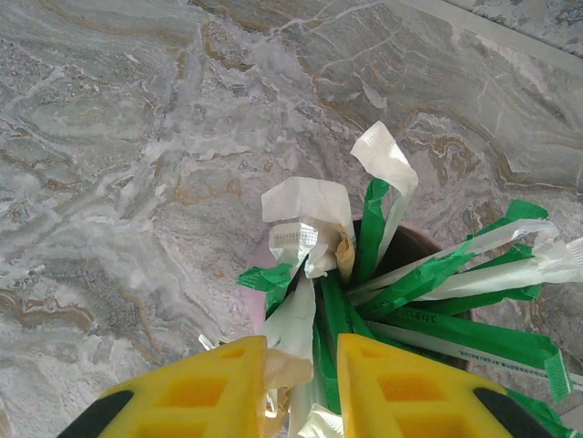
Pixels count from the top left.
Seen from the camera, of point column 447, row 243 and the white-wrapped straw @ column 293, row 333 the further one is point column 447, row 243.
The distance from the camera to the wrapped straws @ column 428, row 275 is 12.3 centimetres.
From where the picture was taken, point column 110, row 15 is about 29.8 centimetres away.
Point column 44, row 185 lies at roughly 28.1 centimetres from the camera.
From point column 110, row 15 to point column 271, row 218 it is 29.0 centimetres.
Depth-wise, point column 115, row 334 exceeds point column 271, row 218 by 16.8 centimetres.
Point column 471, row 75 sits 35.5 centimetres from the camera.
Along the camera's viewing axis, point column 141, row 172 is 29.5 centimetres out.
